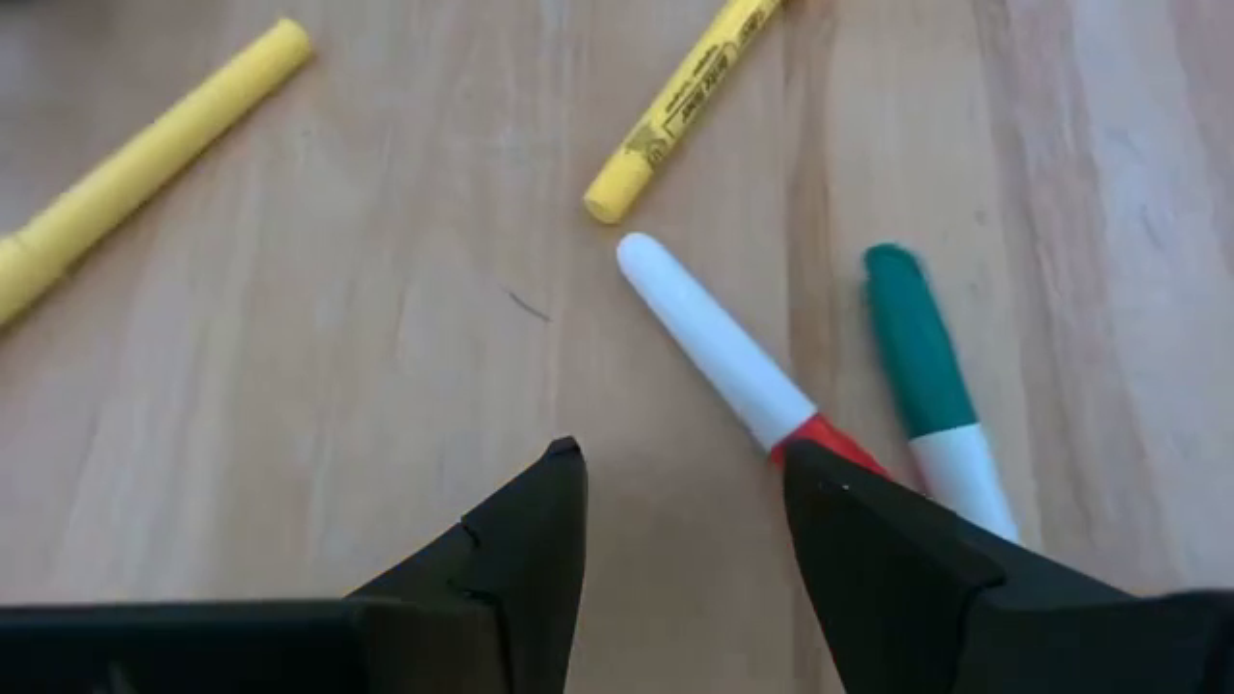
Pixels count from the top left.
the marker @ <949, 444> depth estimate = 11.4 cm
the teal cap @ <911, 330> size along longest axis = 3.9 cm
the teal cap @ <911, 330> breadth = 1.3 cm
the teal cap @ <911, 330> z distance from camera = 12.0 cm
